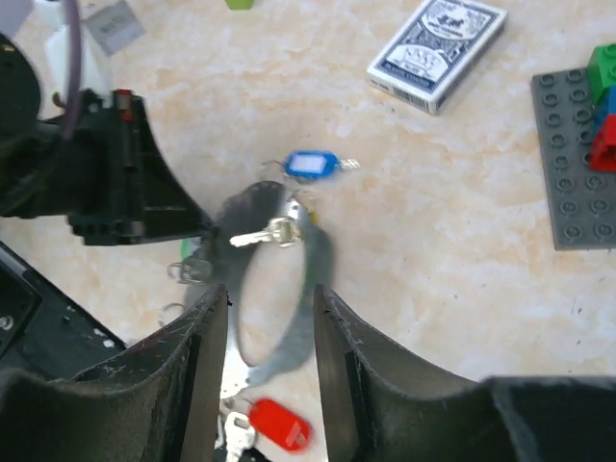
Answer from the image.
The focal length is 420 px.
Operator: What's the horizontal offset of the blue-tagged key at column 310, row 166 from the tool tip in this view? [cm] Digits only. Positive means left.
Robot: -2.8
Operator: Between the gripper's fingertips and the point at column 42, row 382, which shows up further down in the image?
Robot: The point at column 42, row 382
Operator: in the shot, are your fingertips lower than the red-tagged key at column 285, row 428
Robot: No
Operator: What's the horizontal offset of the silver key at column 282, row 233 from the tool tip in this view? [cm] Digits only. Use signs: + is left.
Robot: -0.5
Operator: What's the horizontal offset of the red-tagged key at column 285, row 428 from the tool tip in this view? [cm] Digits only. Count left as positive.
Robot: -0.7
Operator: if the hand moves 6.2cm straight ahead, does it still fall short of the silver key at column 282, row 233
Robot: Yes
